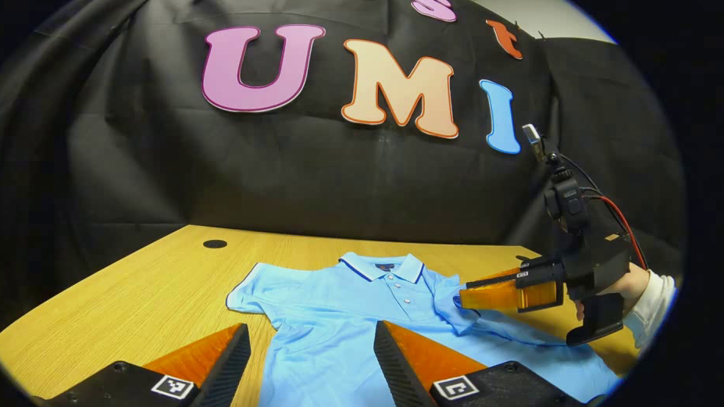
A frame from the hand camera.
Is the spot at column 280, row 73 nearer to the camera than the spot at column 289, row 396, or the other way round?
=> The spot at column 289, row 396.
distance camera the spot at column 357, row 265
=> About 425 millimetres.
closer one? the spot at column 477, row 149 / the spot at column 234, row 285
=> The spot at column 234, row 285.
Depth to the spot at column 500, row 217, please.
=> About 719 millimetres.
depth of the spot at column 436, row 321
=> About 280 millimetres.
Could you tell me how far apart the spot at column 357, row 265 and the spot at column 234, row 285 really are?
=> About 211 millimetres.
